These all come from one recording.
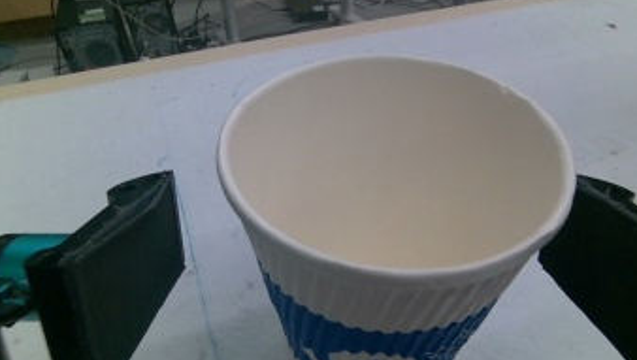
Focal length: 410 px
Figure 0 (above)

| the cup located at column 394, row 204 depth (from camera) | 124 millimeters |
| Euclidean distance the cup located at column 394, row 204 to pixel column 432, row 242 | 17 millimeters |
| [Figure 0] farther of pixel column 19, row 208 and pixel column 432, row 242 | pixel column 19, row 208 |
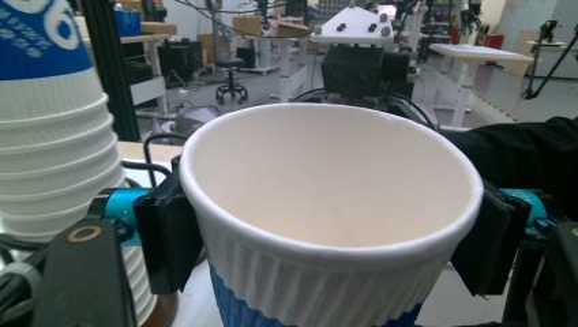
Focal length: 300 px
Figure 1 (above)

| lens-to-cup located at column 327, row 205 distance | 108 millimeters |
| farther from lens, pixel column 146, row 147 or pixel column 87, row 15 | pixel column 87, row 15 |
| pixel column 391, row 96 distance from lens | 220 millimeters |
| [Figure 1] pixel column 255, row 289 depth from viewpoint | 63 millimeters |
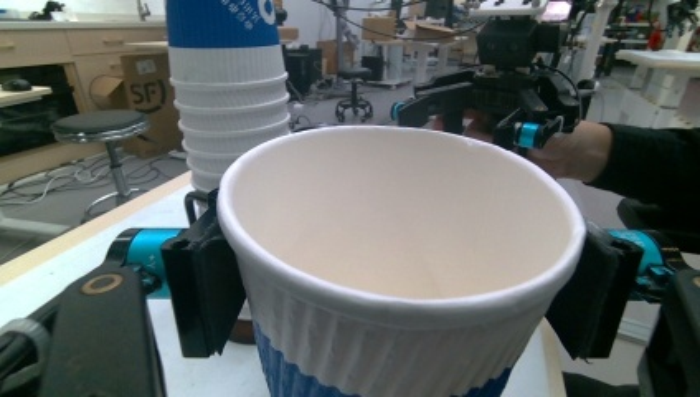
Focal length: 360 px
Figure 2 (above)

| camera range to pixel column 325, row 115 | 3431 millimeters |
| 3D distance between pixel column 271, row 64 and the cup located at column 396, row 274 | 178 millimeters |
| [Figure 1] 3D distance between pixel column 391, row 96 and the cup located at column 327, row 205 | 144 millimeters |
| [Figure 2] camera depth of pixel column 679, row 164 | 334 millimeters |
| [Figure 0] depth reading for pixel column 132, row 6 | 1389 millimeters |
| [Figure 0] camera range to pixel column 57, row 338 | 62 millimeters |
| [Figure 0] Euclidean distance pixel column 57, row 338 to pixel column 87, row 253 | 14 millimeters |
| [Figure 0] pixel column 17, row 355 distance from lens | 148 millimeters |
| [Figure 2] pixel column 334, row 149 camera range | 96 millimeters |
